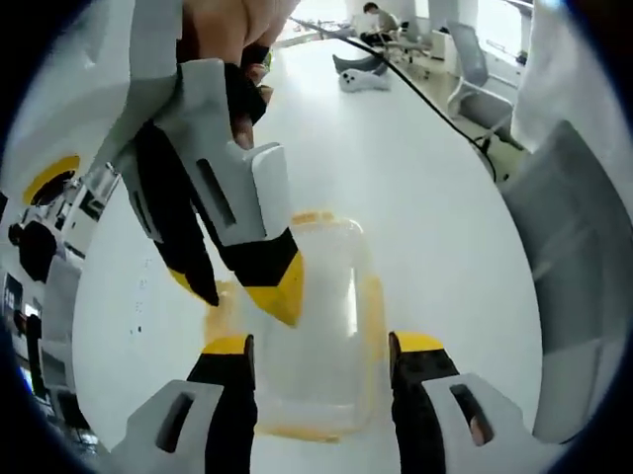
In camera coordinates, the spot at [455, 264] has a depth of 0.200 metres.
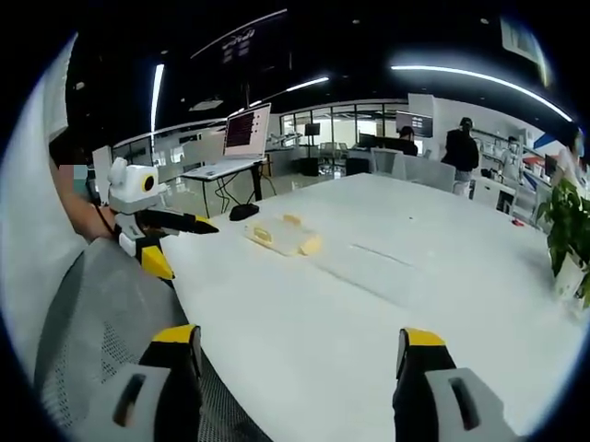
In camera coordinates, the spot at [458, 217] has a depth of 0.502 metres.
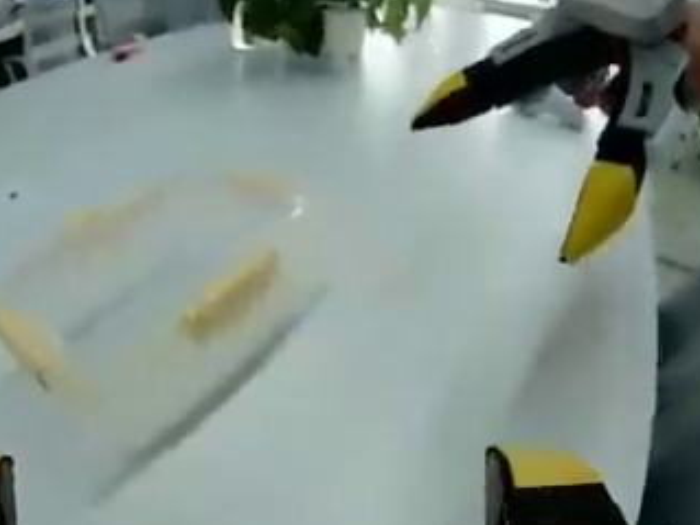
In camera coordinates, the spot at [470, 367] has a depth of 0.269 metres.
